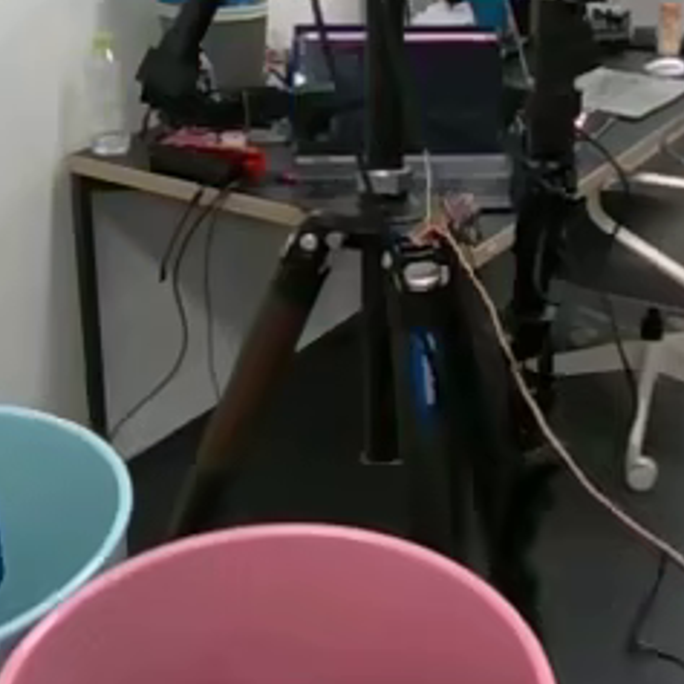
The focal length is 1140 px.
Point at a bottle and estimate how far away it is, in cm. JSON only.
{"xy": [102, 76], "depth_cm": 197.3}
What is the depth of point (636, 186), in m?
2.205
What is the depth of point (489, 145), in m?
1.967
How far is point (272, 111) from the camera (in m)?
1.224
